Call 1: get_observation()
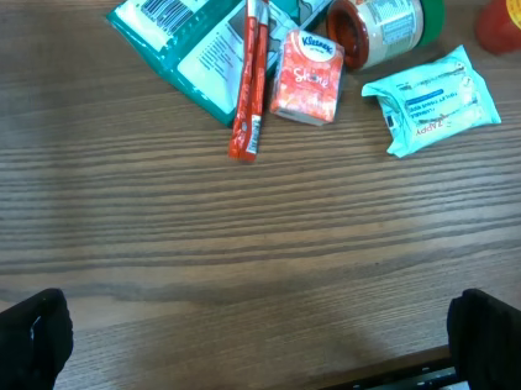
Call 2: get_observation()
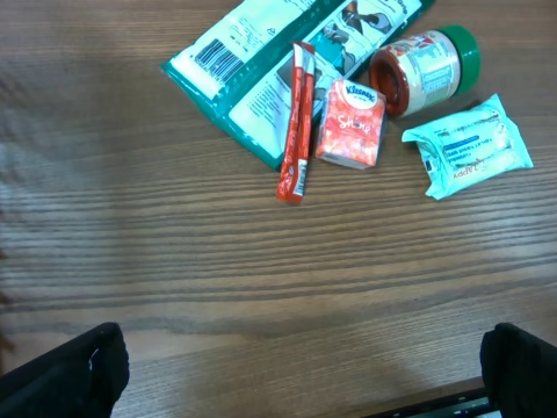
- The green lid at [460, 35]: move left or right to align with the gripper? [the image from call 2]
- left
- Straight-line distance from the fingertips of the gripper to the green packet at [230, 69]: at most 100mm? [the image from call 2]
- no
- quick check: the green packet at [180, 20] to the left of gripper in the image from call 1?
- yes
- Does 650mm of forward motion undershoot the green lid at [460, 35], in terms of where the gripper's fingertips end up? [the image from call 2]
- no
